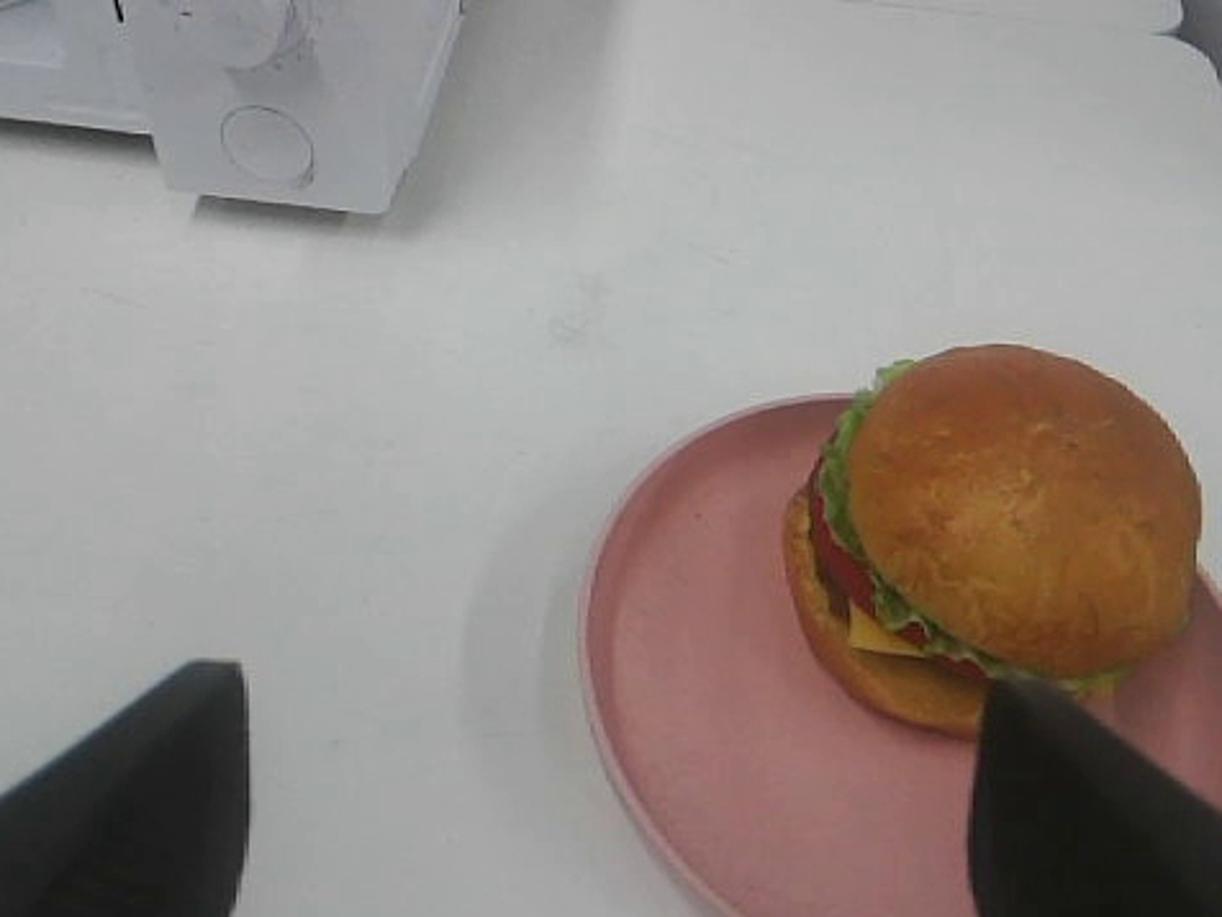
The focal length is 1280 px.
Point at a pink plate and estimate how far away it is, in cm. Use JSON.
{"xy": [756, 756], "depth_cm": 37.0}
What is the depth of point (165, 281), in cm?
50.8
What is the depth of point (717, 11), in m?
0.66
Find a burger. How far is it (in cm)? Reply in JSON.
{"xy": [999, 535], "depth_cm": 31.8}
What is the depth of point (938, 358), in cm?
35.7
